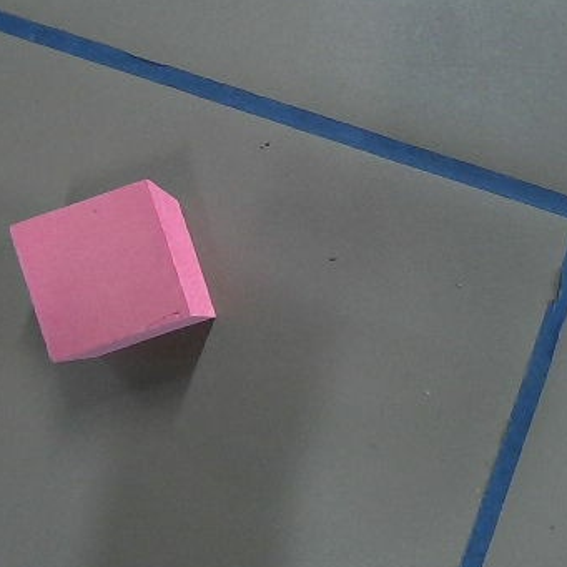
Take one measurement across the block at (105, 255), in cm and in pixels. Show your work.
True size ≈ 6.2 cm
Opposite edges: (87, 200), (135, 342)
Size in the image = √((135 − 87)² + (342 − 200)²) = 150 px
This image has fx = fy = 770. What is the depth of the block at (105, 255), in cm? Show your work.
Depth = focal length × true size / size in the image = 770 × 6.2 / 150 = 31.8 cm
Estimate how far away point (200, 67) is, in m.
0.378
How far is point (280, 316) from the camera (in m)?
0.371
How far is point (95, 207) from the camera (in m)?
0.320
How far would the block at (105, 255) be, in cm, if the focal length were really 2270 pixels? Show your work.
Depth = focal length × true size / size in the image = 2270 × 6.2 / 150 = 93.8 cm
